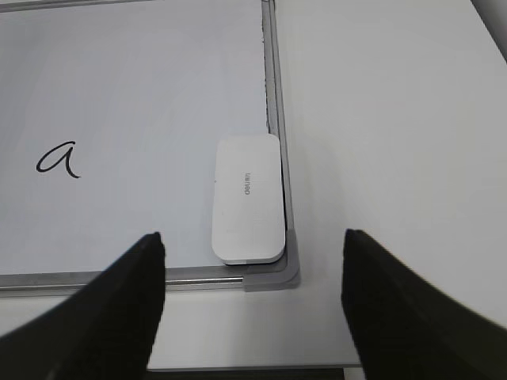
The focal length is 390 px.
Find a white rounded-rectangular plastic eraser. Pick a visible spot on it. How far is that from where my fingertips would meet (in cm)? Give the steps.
Where the fingertips would meet: at (251, 257), depth ≈ 12.1 cm
White rounded-rectangular plastic eraser: at (249, 221), depth ≈ 33.6 cm
Ahead = object depth - fingertip depth = 33.6 - 12.1 = 21.5 cm
Right of the fingertips ≈ -0.4 cm
Down from the fingertips ≈ 1.4 cm
Straight-line distance = sqrt(ahead^2 + right^2 + down^2) = sqrt(21.5^2 + (-0.4)^2 + 1.4^2) = 21.5 cm
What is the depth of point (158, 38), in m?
0.544
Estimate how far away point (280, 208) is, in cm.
34.2
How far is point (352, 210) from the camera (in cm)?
37.4
